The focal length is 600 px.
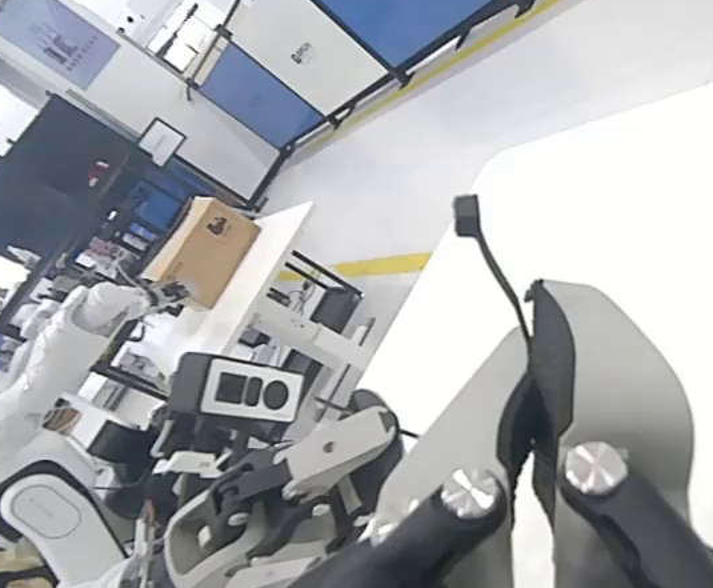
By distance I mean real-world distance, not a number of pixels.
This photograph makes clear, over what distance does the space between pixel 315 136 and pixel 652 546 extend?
16.795 ft

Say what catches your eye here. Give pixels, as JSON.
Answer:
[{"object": "black zip tie", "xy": [469, 218]}]

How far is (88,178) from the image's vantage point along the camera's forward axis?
4.067 metres

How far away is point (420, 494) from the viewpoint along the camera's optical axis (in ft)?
0.296

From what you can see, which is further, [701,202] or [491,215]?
[491,215]

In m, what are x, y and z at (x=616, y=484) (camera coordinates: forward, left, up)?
(0.077, -0.036, -0.027)

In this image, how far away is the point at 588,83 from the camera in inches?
76.30

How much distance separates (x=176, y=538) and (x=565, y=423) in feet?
0.827

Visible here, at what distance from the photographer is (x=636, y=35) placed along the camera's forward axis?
6.001ft

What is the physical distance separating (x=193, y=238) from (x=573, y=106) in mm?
1241

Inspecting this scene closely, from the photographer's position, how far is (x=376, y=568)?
78 mm

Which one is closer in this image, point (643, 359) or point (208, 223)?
point (643, 359)

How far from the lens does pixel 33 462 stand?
1.442 meters

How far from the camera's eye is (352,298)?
2.650 m

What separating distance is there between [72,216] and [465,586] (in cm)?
421.3

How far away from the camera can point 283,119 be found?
16.151ft

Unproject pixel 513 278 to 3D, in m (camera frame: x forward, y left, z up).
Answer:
(0.574, -0.154, 0.016)

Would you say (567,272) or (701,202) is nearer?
(701,202)
